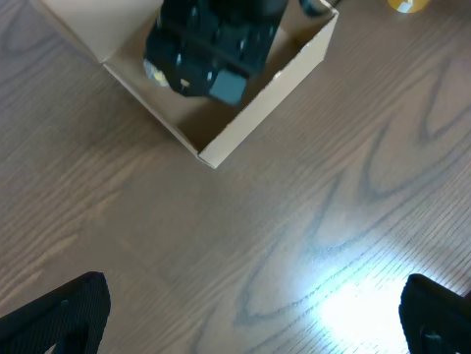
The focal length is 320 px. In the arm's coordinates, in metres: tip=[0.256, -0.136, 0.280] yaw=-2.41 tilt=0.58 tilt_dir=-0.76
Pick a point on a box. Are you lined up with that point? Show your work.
Box: at (106, 26)
Where the gripper would land: (263, 234)
Error right in the image ≈ -0.155 m
Error up in the image ≈ 0.208 m
Image right, in the arm's axes = (cos(yaw), sin(yaw)) = (cos(-2.41), sin(-2.41)) = (-0.744, -0.668)
Image up, in the arm's axes = (-sin(yaw), cos(yaw)) = (0.668, -0.744)
Move = error right × image right + error up × image up = -0.155 × (-0.744, -0.668) + 0.208 × (0.668, -0.744) = (0.254, -0.051) m
Goal = tip + move = (0.256, -0.136) + (0.254, -0.051) = (0.510, -0.187) m
Distance to move = √(0.254² + (-0.051)²) = 0.259 m
Lined up (within 0.02 m)? 0.259 ≥ 0.02, so no
